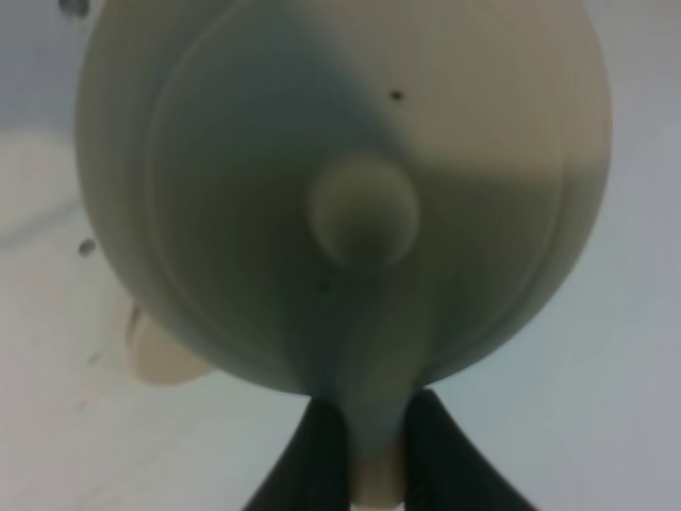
If I'm looking through this camera, how far away is the spot at <220, 394>? Give it in centimetres.
Answer: 38.8 centimetres
Please tell me whether the spot at <653, 195> or the spot at <223, 493> is farther from the camera.
Answer: The spot at <223, 493>
If I'm looking through this camera, how far away is the spot at <666, 383>? Give it in centimetres.
Answer: 43.4 centimetres
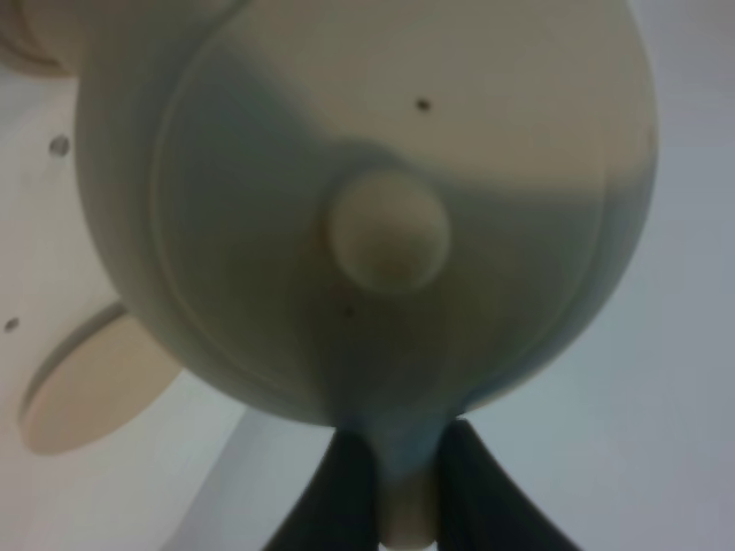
If I'm looking through this camera, how far away is the spot at <33, 207>? Give it in centimetres.
Answer: 25.8 centimetres
Please tell me whether the spot at <565, 454> or the spot at <29, 279> is farther from the camera.
Answer: The spot at <565, 454>
If I'm looking through this camera, how far away is the spot at <679, 336>? Give it in centimetres.
Answer: 43.7 centimetres
